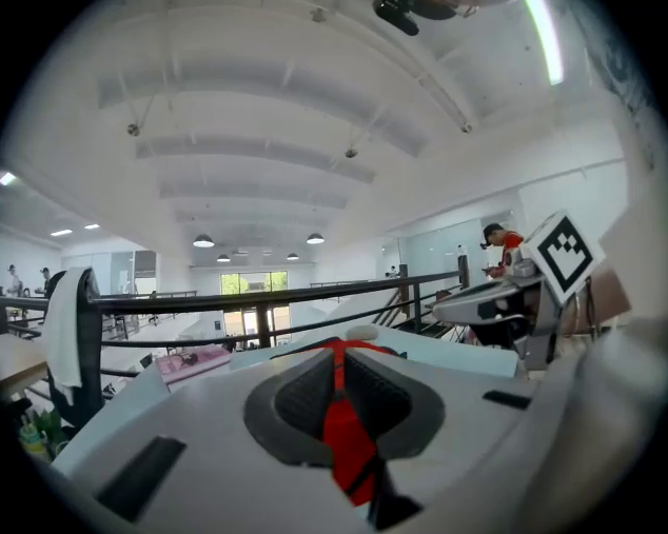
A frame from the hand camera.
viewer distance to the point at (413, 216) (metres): 3.17
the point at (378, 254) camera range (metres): 4.59
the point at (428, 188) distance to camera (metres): 2.78
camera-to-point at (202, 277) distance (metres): 5.61
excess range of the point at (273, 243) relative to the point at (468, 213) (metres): 3.43
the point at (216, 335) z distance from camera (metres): 6.01
